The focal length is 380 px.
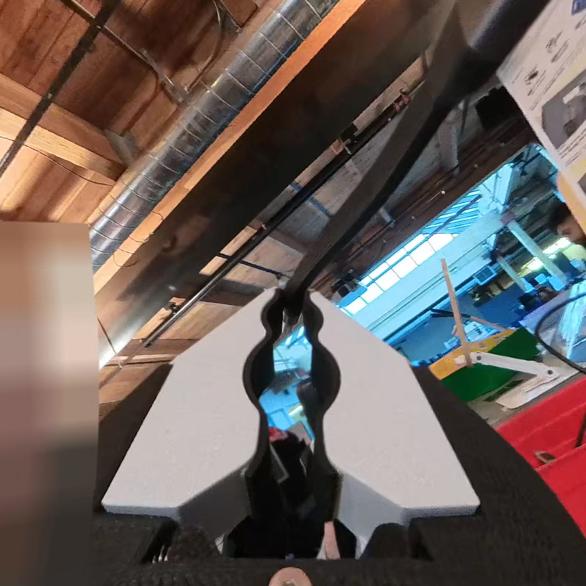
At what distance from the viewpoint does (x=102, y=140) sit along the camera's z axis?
266.0cm

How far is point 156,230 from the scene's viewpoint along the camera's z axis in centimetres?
298.0

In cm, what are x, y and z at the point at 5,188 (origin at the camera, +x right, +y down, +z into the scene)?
(-196.7, -68.8, 269.5)

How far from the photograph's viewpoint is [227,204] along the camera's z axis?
2.759 metres

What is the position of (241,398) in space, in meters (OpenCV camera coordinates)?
(-0.012, 0.024, 0.084)

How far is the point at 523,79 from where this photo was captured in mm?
697

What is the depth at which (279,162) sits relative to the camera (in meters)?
2.606

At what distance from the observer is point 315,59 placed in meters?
2.585

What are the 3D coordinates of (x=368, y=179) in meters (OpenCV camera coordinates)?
(0.018, -0.026, 0.095)

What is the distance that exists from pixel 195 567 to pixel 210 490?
0.049 ft

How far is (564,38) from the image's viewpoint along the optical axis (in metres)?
0.617

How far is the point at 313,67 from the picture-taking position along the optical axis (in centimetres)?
259.3

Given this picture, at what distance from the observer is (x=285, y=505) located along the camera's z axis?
2.236 metres
